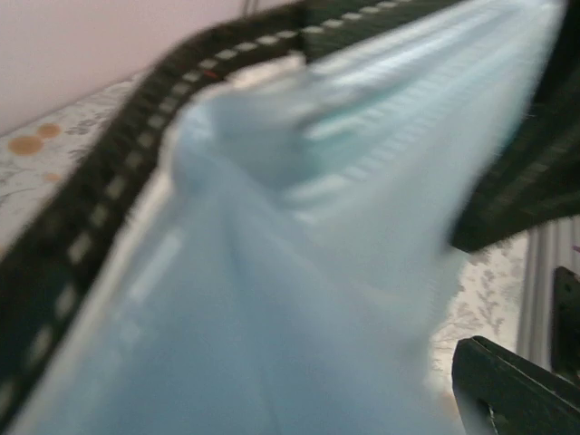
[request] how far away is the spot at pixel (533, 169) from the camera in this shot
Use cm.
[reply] 8.6
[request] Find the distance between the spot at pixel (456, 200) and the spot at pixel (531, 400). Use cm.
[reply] 4.0
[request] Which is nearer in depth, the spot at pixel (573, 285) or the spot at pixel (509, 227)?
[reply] spot at pixel (509, 227)
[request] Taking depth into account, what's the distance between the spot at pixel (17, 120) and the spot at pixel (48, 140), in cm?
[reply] 4.9
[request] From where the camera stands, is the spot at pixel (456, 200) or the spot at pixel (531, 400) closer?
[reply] spot at pixel (531, 400)
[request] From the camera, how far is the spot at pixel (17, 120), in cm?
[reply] 49.9
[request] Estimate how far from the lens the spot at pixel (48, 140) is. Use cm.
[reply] 50.3
